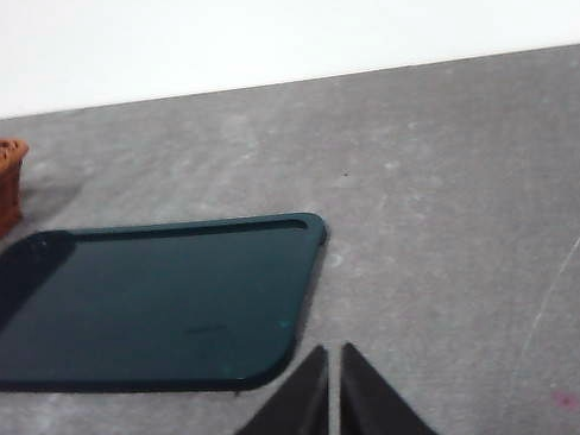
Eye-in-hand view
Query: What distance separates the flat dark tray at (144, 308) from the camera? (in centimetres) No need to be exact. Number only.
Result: 36
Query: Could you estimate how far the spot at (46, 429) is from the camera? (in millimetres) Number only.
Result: 289
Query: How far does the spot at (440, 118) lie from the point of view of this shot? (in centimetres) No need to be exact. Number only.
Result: 52
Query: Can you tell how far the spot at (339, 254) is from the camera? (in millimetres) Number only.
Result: 364
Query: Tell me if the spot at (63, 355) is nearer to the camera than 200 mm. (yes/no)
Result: no
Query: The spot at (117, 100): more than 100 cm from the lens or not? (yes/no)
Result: no
